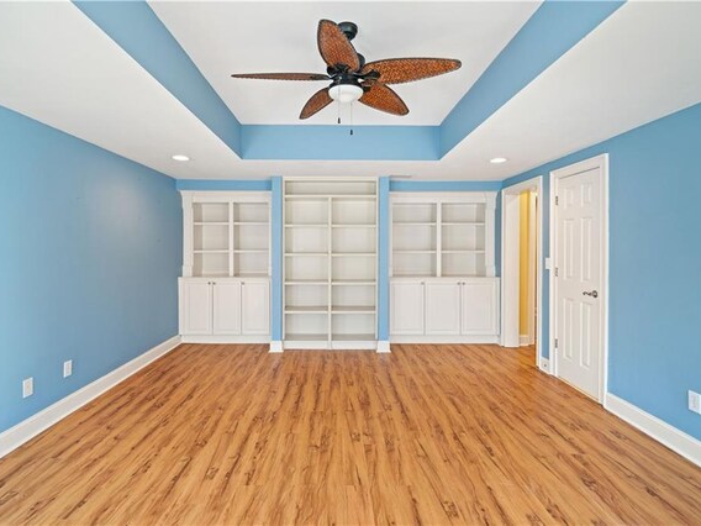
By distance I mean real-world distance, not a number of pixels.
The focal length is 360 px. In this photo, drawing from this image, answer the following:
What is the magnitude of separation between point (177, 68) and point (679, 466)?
397 cm

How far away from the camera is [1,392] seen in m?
2.27

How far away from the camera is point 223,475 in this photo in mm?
2068

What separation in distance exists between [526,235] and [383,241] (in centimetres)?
210

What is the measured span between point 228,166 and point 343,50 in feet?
8.72

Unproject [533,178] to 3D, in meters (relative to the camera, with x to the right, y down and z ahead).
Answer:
(2.10, -0.97, 4.14)

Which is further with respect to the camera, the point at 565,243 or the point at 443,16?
the point at 565,243

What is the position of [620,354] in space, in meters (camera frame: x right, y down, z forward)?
(2.17, 0.74, 2.92)

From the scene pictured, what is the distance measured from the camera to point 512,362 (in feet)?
13.9

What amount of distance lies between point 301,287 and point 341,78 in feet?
11.4

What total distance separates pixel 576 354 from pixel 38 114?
4.83m

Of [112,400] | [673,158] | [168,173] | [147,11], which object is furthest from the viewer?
[168,173]

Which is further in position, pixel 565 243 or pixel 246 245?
pixel 246 245

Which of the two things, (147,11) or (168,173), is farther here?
(168,173)

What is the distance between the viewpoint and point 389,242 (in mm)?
4927

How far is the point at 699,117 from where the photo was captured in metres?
2.29

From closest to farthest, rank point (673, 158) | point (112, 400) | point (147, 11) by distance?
point (147, 11), point (673, 158), point (112, 400)

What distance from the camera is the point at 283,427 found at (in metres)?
2.63

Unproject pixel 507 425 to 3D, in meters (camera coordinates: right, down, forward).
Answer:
(1.18, 1.22, 2.71)

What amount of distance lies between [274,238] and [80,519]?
3.37 meters

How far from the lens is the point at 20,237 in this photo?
8.00 feet

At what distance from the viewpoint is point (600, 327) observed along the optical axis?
310cm

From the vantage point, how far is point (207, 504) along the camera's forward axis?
6.01 feet
